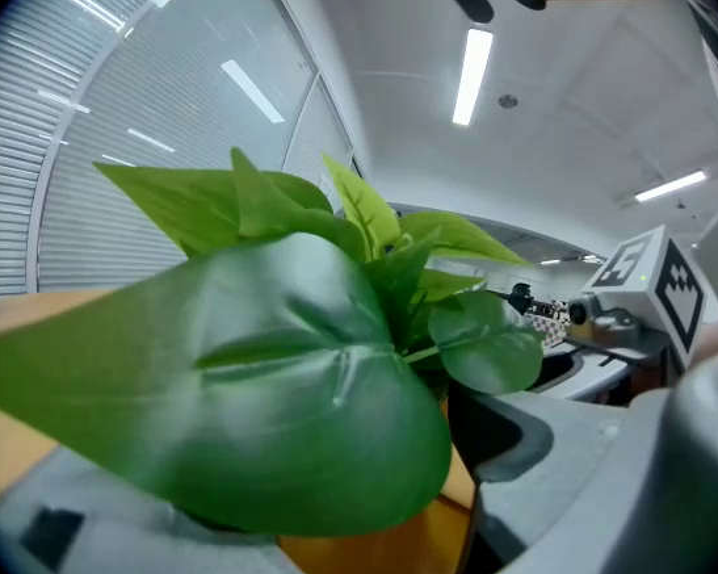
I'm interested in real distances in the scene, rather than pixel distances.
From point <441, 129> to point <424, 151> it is 0.475 m.
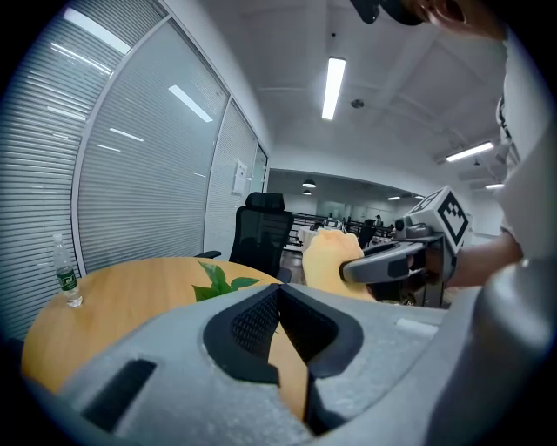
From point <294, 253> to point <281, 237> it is 2.418 m.
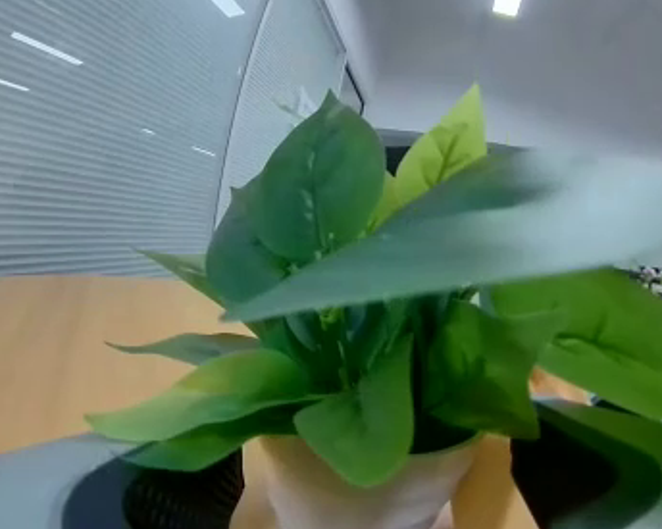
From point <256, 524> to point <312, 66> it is 2.146 m.
